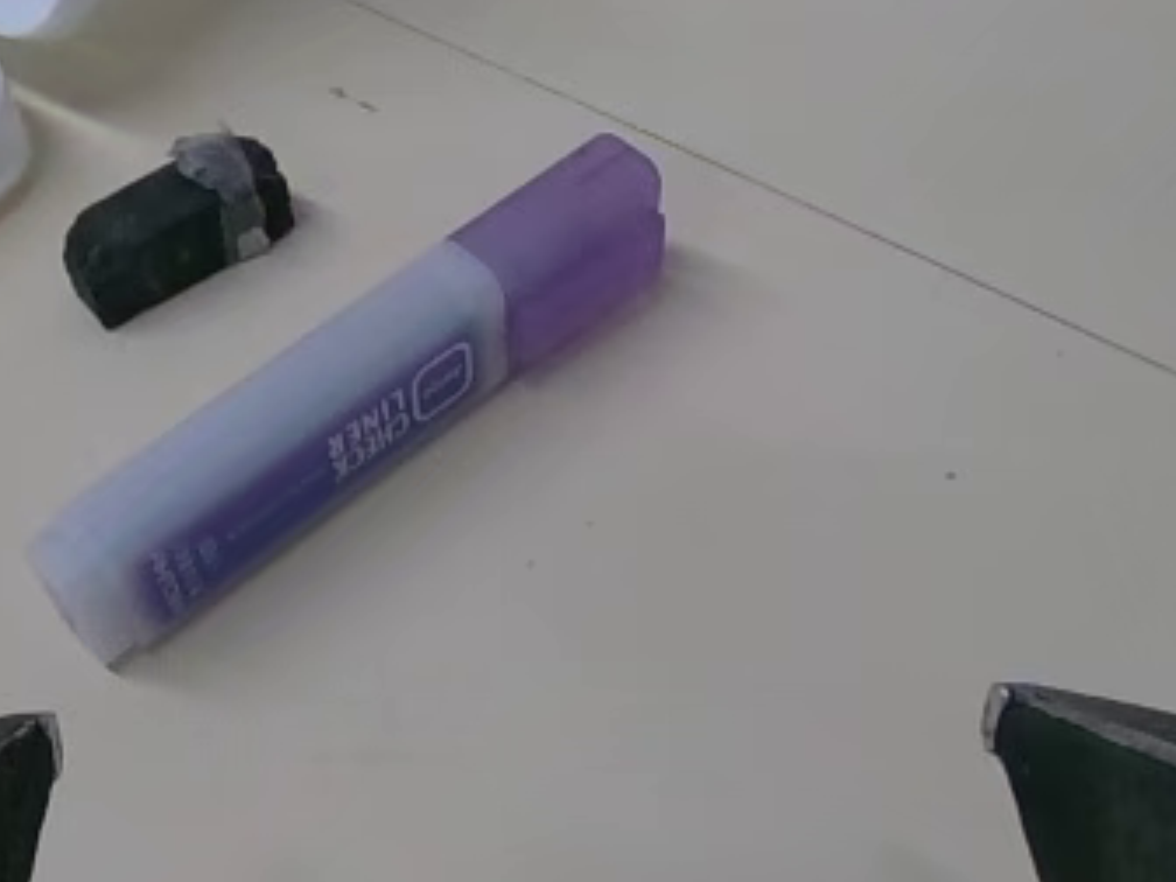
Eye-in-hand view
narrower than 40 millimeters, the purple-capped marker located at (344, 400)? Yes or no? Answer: Yes
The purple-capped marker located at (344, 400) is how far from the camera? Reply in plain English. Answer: Along the camera's viewing axis, the purple-capped marker located at (344, 400) is 197 millimeters out.
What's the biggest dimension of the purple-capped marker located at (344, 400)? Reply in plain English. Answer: Judging from the image, the purple-capped marker located at (344, 400) is about 112 millimeters long.
